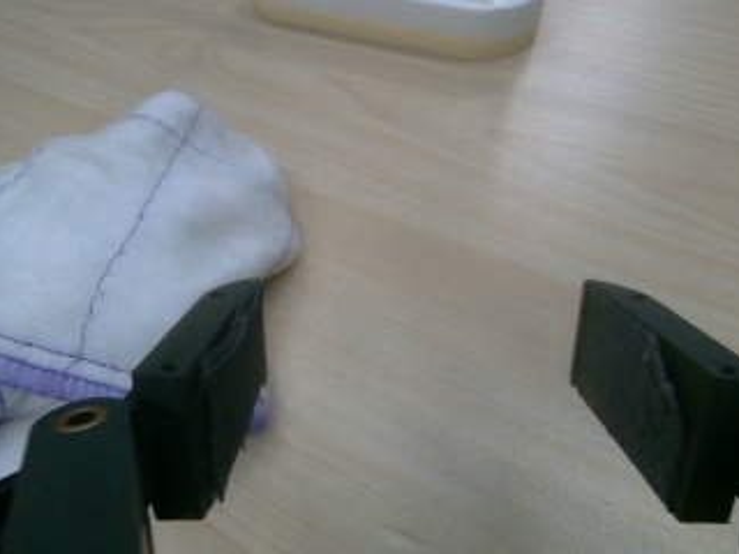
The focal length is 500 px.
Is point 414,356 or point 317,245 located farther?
point 317,245

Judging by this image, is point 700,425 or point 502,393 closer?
point 700,425

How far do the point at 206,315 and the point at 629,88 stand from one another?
22.6 cm

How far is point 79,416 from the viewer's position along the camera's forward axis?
66mm

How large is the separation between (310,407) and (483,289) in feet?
0.23

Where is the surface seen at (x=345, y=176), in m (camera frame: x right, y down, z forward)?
(-0.010, -0.041, 0.206)

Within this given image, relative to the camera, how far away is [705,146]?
203 mm

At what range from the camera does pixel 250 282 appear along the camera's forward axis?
0.10 meters

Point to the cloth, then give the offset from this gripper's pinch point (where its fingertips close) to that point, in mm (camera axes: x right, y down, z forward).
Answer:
(102,278), offset (-81, -8, 21)

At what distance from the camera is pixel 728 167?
0.20 m

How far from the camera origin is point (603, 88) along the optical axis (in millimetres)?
229

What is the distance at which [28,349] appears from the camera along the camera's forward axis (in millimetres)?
126

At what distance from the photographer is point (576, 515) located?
0.13 m

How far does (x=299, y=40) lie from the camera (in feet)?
0.88

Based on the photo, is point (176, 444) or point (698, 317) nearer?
point (176, 444)

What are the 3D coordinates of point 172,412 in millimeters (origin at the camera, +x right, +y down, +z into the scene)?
(-26, 18, 66)

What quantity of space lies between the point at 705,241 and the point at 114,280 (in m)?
0.19

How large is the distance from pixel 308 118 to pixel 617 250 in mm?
142
